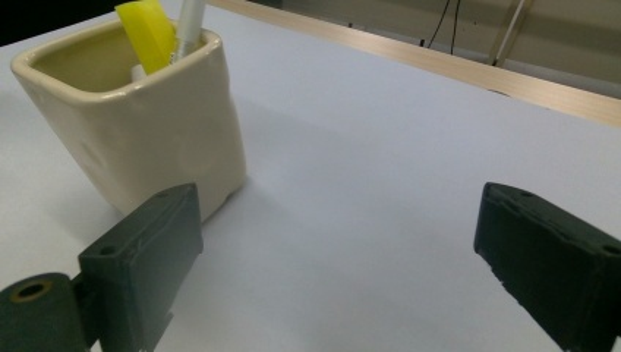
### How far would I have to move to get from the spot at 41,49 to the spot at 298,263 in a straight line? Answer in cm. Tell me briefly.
The 3D distance between the spot at 41,49 and the spot at 298,263 comes to 17.6 centimetres.

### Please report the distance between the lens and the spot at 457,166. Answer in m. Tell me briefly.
The depth of the spot at 457,166 is 0.250 metres.

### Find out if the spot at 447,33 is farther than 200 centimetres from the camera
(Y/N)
N

